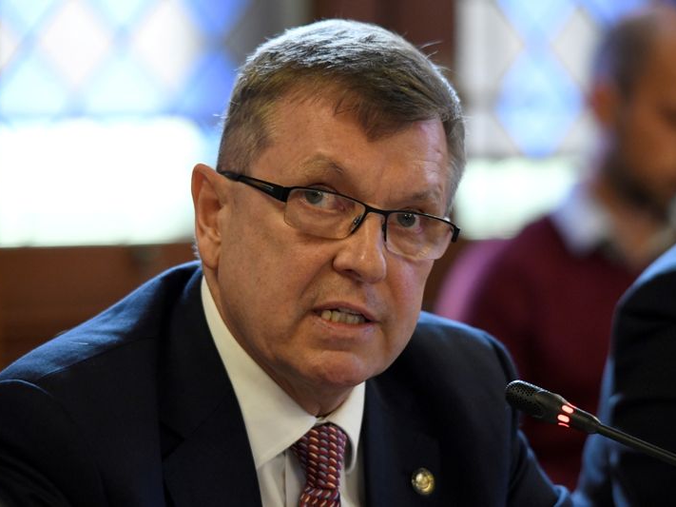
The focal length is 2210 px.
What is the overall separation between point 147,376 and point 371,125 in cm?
51

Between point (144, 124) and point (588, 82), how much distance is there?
5.26 feet

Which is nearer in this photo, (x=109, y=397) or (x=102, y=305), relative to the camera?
(x=109, y=397)

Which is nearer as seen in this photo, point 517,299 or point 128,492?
point 128,492

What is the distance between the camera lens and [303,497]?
3.46 m

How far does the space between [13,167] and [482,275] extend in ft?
4.75

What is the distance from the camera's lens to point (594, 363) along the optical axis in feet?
21.4

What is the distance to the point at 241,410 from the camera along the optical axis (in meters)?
3.50

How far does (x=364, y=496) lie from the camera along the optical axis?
3.68 m

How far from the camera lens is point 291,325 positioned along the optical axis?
333 centimetres

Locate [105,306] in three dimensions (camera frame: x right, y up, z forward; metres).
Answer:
(-0.69, -0.16, 6.58)

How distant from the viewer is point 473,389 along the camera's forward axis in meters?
3.98

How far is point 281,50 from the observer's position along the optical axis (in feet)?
11.4

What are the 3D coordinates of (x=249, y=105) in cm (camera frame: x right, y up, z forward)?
(-14, 23, 346)

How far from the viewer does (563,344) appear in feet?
21.4

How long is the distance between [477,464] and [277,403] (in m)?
0.45

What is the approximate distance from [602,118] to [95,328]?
396 centimetres

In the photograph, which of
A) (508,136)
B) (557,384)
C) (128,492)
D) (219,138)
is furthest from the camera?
(508,136)

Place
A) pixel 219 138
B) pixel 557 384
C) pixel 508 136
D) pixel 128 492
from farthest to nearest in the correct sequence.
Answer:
pixel 508 136 → pixel 557 384 → pixel 219 138 → pixel 128 492

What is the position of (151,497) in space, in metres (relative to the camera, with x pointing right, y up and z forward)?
(-0.26, -0.35, 3.14)

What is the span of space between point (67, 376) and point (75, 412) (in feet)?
0.32

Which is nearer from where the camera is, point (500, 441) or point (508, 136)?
point (500, 441)

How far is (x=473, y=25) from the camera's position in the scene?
25.9ft
